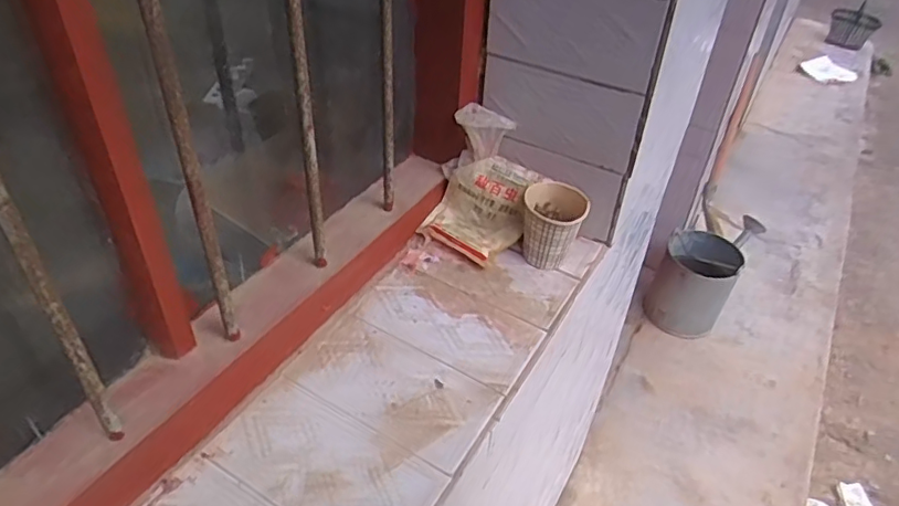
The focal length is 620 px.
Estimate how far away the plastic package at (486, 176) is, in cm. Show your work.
Edges: (509, 118), (456, 251)
Real size: about 16.6 cm
Size in pixels = sqrt((509 - 456)^2 + (251 - 118)^2) = 143 px
Depth = focal length * real size / size in pixels = 620 * 16.6 / 143 = 72.0 cm
